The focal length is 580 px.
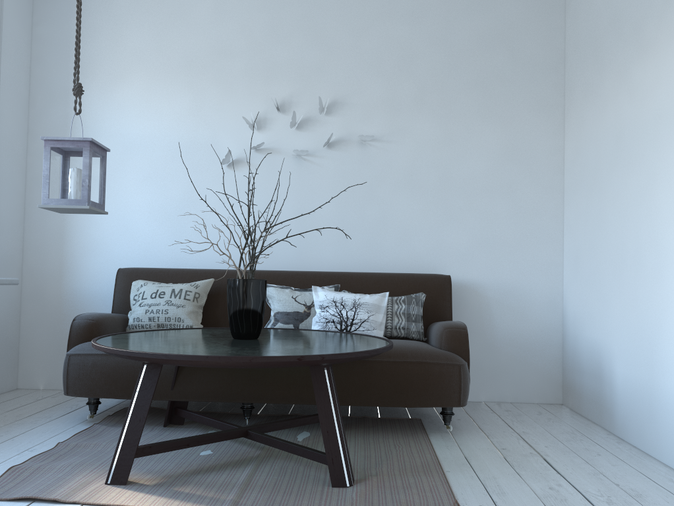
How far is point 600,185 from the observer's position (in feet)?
10.9

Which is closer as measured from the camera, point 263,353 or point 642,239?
point 263,353

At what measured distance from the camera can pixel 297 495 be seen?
2063 millimetres

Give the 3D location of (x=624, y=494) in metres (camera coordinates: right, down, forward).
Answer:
(1.06, 0.89, 2.15)

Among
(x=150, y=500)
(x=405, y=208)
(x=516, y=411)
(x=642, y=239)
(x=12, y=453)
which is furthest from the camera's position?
(x=405, y=208)

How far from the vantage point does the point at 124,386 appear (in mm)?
2940

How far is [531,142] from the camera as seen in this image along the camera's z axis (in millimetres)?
3923

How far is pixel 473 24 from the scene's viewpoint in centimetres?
398

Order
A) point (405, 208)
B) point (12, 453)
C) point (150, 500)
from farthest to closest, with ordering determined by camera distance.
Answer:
1. point (405, 208)
2. point (12, 453)
3. point (150, 500)

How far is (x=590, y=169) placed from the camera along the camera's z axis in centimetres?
346

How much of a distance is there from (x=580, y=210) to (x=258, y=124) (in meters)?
2.16

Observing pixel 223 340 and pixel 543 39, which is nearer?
pixel 223 340

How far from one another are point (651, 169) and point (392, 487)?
73.8 inches

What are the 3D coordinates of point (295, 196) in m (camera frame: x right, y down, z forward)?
(-0.28, -0.38, 3.96)

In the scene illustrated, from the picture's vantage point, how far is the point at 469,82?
13.0ft

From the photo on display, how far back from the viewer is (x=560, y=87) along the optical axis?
3.94 m

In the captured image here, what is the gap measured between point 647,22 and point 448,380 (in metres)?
1.98

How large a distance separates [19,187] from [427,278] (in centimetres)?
280

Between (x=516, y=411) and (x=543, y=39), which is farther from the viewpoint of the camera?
(x=543, y=39)

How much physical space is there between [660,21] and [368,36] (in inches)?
73.4

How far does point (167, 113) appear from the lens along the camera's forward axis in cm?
402

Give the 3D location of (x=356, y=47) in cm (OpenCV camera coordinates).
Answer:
(13, -139, 400)

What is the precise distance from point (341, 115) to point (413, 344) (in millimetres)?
1716
